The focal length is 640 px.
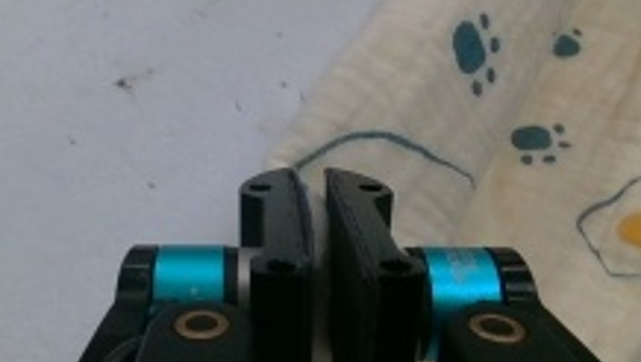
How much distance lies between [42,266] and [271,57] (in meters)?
0.100

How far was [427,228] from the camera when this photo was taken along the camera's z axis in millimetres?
134

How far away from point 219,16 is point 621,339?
0.158 metres

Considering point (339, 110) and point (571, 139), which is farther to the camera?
point (571, 139)

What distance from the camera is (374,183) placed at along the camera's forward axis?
0.102 m

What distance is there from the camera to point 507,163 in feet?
0.612

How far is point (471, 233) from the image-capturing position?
17.2 centimetres

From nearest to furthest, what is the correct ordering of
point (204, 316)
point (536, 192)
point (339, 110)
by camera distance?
point (204, 316)
point (339, 110)
point (536, 192)

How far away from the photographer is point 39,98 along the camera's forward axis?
0.198m

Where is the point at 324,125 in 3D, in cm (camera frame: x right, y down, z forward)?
(0.0, -1.0, 11.9)

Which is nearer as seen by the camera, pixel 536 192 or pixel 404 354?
pixel 404 354

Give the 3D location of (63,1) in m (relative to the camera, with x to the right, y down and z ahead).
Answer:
(-0.096, -0.067, 0.229)

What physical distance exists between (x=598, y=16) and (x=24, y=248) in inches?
7.78

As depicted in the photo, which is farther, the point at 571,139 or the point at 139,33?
the point at 139,33

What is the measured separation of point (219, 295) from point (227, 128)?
115 millimetres

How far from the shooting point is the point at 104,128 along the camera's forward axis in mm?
192

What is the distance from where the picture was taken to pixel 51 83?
7.98 inches

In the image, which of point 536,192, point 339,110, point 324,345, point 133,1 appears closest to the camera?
point 324,345

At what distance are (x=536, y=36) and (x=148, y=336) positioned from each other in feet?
0.408

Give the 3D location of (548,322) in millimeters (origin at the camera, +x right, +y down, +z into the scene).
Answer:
(27, 17, 80)

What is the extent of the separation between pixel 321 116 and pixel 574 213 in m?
0.092

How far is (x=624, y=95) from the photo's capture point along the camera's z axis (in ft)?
0.670

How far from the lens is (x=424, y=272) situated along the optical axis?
0.084m
